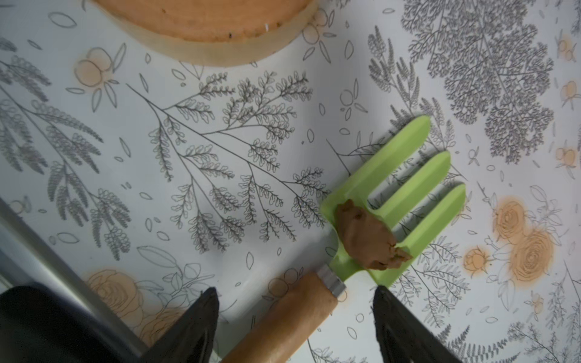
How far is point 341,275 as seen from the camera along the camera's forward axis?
0.120 metres

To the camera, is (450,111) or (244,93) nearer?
(244,93)

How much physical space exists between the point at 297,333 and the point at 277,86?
0.123 meters

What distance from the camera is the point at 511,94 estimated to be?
0.138 m

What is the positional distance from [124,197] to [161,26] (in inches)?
2.97

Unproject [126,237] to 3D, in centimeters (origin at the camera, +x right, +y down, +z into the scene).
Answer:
(-8.5, 2.7, 10.4)

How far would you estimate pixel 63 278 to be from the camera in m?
0.101

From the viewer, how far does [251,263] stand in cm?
11.8

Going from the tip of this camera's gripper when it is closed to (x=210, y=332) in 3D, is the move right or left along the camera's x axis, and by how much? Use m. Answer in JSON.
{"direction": "left", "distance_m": 0.036}

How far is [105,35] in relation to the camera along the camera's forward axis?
0.296 feet

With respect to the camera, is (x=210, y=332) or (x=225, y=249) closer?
(x=210, y=332)

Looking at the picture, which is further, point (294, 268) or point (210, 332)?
point (294, 268)

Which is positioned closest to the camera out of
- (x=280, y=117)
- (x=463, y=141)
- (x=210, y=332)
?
(x=210, y=332)

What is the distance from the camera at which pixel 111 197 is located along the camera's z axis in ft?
0.329

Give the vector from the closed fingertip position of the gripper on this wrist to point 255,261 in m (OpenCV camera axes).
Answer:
(-0.022, -0.006, 0.024)

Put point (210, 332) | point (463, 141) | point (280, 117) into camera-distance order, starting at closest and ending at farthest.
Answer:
point (210, 332)
point (280, 117)
point (463, 141)

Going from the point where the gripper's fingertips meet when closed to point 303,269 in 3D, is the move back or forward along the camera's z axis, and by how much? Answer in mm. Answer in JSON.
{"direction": "forward", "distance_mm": 30}

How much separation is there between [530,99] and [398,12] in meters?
0.114

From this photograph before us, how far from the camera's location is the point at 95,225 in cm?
10.1

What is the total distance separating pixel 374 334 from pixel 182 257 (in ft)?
0.442

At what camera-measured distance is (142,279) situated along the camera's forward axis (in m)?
0.108

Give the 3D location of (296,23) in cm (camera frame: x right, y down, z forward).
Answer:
(0.1, -6.7, 9.2)

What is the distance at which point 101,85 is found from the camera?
0.306ft

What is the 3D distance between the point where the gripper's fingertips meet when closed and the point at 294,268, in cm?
2.9

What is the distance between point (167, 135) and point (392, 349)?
132 mm

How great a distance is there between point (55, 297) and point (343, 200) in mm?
155

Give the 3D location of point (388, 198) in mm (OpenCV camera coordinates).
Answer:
(61, 11, 131)
